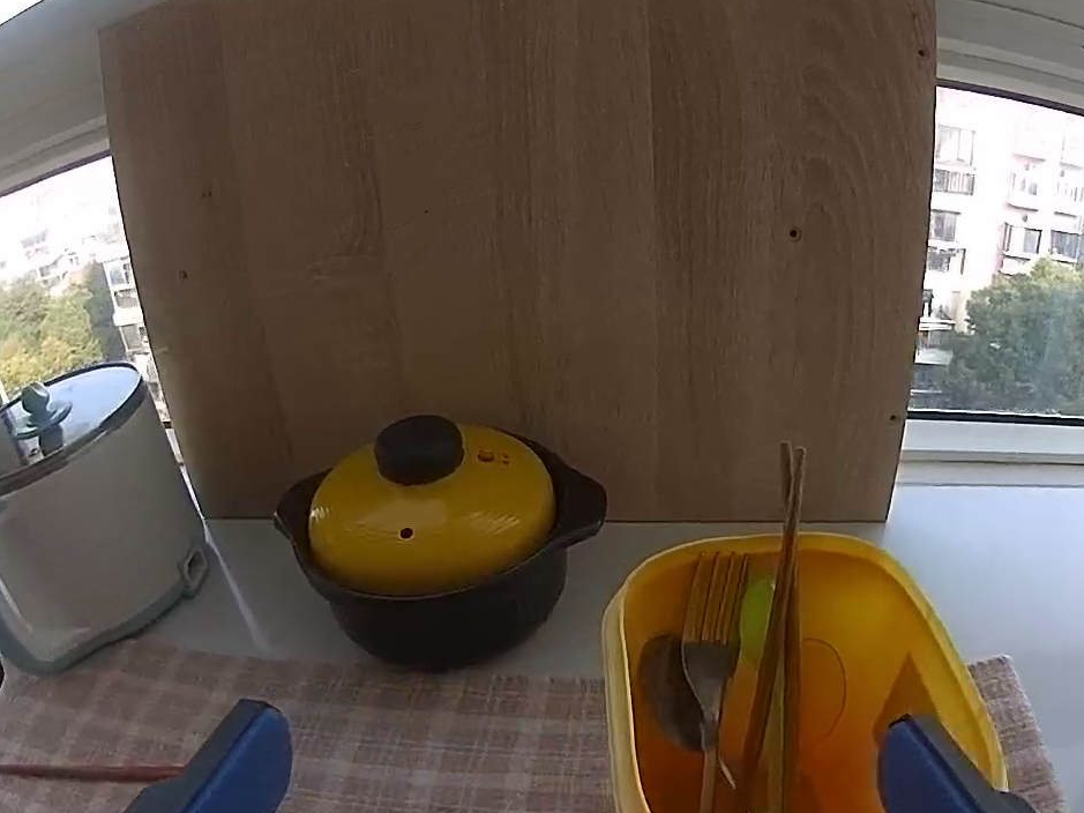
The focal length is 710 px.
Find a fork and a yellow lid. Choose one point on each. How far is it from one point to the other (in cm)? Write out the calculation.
Fork: pixel (709, 633), depth ~ 27.3 cm
Yellow lid: pixel (433, 507), depth ~ 36.9 cm
Difference in the image plane ~ 13.6 cm
Depth difference = 36.9 - 27.3 = 9.6 cm
Straight-line distance = sqrt(difference in the image plane**2 + depth difference**2) = sqrt(13.6**2 + 9.6**2) = 16.6 cm
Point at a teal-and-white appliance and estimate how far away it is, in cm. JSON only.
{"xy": [81, 534], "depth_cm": 37.5}
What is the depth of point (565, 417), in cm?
47.1
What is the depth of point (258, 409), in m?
0.487
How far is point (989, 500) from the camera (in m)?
0.505
